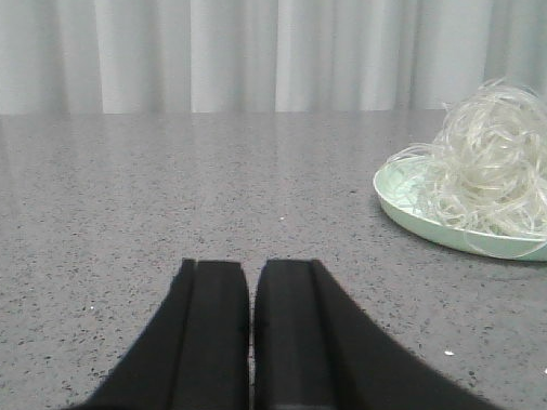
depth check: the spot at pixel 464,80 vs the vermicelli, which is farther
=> The farther one is the spot at pixel 464,80.
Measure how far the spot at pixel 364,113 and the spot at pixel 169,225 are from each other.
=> Around 45.2 centimeters.
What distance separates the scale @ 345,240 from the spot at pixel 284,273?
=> I can't tell, because I don't see any scale.
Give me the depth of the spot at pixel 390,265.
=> Maybe 35.2 centimeters.
